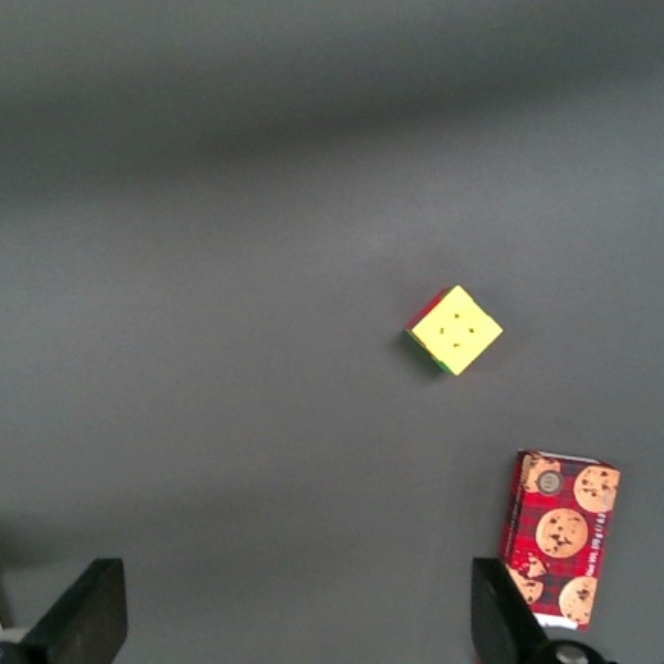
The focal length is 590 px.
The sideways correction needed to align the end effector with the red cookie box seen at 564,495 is 222 millimeters to the right.
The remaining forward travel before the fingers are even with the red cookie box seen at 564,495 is 369 millimeters.
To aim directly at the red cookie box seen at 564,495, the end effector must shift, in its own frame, down.
